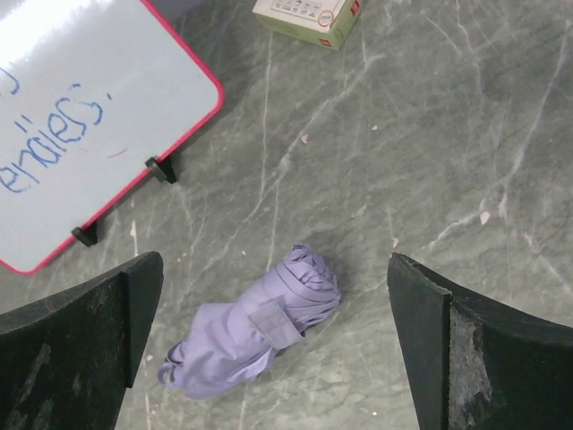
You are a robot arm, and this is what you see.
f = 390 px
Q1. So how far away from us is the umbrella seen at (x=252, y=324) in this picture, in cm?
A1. 34.5 cm

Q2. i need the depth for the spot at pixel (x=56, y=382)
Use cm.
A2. 8.4 cm

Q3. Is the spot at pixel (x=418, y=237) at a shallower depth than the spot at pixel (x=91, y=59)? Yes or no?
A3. yes

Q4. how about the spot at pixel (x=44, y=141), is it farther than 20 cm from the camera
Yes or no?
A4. yes

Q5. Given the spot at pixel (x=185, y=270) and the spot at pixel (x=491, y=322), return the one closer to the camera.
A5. the spot at pixel (x=491, y=322)

